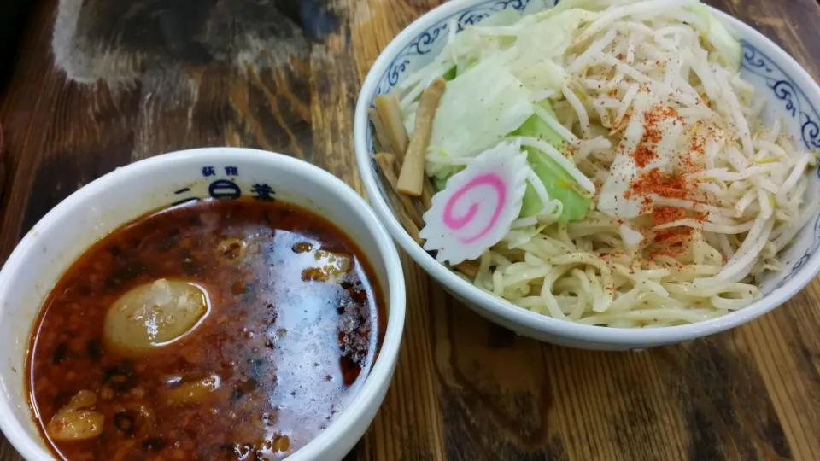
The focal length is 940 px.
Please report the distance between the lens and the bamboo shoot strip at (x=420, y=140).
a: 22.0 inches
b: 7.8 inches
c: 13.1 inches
c
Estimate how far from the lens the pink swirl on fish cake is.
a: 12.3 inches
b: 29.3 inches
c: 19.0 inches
a
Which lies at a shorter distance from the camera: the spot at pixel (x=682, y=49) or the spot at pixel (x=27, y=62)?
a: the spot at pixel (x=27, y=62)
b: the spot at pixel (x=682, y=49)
b
